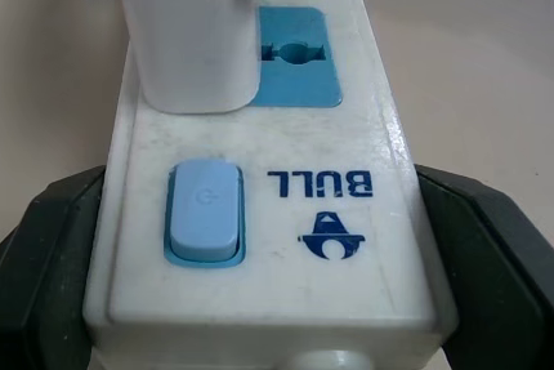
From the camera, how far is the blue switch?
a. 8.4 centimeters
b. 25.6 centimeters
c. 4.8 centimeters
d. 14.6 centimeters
a
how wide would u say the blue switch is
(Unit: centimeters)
1.2 centimeters
